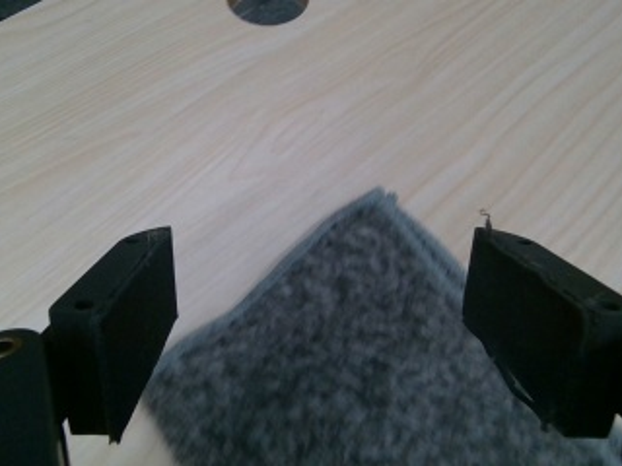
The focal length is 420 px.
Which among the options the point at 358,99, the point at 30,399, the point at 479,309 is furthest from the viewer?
the point at 358,99

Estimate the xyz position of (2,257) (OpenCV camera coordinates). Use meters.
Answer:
(-0.137, 0.011, 0.179)

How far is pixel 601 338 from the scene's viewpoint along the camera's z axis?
0.069 meters

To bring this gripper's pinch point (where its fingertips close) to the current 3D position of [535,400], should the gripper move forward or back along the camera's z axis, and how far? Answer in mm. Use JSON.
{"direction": "back", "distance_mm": 32}

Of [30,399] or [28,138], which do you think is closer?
[30,399]

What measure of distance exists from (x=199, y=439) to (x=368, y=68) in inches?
7.96

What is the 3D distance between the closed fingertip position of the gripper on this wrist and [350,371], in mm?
78

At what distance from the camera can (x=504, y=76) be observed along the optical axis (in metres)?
0.242

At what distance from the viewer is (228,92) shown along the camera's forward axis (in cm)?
22.4

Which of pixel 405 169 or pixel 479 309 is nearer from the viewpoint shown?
pixel 479 309

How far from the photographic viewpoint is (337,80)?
23.2cm

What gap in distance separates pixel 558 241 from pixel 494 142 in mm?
59

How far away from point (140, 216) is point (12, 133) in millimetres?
85

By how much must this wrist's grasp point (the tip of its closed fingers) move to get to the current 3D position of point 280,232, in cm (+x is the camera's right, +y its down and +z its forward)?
(-1.7, -0.8, 8.1)

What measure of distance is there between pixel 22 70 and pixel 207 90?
0.102 metres

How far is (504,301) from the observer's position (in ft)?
0.300

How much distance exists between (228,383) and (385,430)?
6.4 cm

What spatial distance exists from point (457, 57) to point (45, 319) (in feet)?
0.820

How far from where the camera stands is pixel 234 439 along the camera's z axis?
159 millimetres

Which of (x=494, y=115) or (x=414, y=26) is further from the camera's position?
(x=414, y=26)

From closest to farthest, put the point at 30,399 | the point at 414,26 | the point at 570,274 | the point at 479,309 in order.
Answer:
the point at 30,399 → the point at 570,274 → the point at 479,309 → the point at 414,26

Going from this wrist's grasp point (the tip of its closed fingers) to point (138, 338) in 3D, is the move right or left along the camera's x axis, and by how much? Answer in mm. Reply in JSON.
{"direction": "left", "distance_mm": 36}

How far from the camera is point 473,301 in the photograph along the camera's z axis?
0.343ft

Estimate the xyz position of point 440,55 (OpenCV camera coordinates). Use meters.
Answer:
(0.074, -0.102, 0.245)

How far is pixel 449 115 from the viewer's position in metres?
0.229

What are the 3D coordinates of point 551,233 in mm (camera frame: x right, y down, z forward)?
(113, 0, 205)

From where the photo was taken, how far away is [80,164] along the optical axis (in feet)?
0.656
